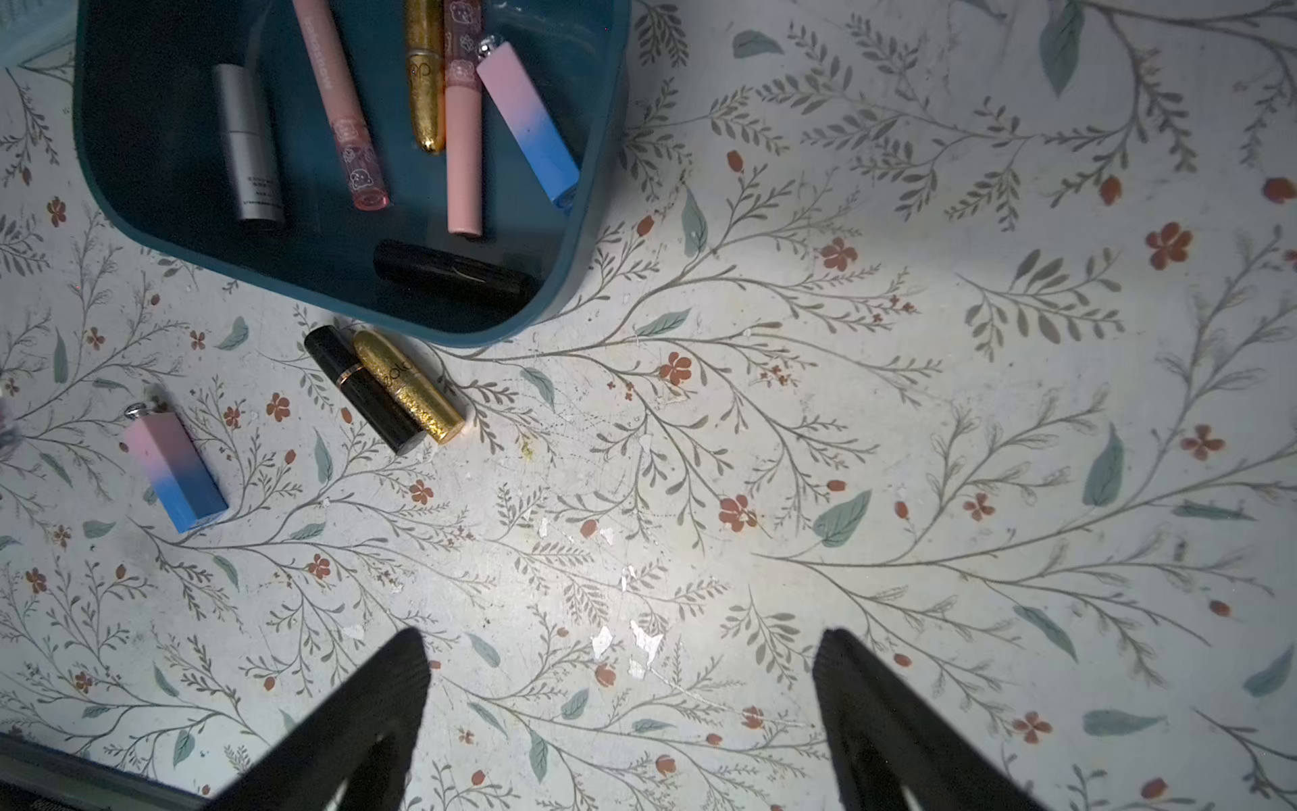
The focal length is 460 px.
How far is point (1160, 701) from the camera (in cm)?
20.6
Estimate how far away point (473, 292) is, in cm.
22.6
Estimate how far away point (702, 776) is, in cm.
25.1
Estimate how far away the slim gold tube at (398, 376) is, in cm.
24.0
